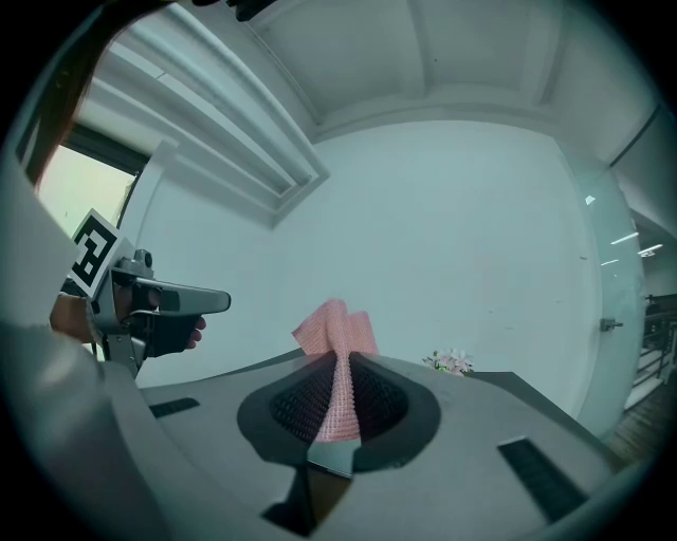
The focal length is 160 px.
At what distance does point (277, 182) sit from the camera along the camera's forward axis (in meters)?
1.359

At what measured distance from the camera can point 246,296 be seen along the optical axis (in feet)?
3.871

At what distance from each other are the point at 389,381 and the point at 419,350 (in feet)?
2.920

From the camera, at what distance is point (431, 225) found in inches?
34.38

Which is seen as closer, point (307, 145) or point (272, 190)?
point (307, 145)

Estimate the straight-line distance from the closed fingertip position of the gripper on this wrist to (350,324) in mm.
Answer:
30

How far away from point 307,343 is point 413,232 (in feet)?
3.128

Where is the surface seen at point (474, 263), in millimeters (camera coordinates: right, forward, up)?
(737, 739, 43)

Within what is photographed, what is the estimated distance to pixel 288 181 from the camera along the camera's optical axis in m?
1.367

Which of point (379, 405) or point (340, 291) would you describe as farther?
point (340, 291)

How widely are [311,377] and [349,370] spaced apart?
0.036m

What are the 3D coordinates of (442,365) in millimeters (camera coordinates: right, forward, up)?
(370, 480, -341)

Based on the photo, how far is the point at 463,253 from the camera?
77.3cm

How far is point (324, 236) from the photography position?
1156mm

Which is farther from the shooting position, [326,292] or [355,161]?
[355,161]

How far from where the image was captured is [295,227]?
4.242ft

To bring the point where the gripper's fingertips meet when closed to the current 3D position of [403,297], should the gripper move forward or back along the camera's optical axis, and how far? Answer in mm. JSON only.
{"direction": "forward", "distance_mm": 757}

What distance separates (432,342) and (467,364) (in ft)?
1.076

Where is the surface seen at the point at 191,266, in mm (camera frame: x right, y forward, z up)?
(-929, 795, 29)

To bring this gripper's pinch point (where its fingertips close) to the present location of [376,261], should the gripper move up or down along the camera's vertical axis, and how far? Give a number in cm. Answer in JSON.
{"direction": "up", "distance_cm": 11.3}

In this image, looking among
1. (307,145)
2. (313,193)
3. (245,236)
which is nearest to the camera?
(307,145)

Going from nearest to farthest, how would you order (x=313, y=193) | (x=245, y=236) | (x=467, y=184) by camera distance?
(x=467, y=184) < (x=245, y=236) < (x=313, y=193)

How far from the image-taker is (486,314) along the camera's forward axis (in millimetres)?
667

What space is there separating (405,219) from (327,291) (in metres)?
0.683

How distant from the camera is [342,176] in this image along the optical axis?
3.965 ft

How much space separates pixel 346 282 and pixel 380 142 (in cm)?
123.2

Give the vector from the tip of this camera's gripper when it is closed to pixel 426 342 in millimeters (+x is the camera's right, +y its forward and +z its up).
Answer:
(467, 656, -330)
